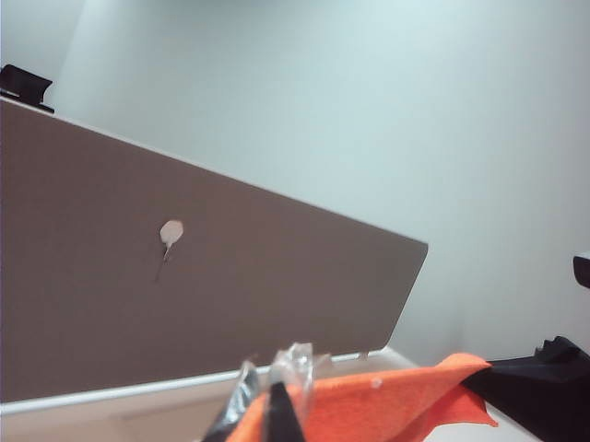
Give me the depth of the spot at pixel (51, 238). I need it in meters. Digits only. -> 0.430
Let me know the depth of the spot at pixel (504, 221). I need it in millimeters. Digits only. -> 1221
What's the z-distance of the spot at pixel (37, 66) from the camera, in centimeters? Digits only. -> 274.7
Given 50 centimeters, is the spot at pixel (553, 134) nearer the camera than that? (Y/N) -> N
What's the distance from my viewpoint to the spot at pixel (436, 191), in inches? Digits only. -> 53.4
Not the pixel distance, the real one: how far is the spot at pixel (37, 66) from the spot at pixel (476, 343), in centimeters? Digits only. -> 303.9
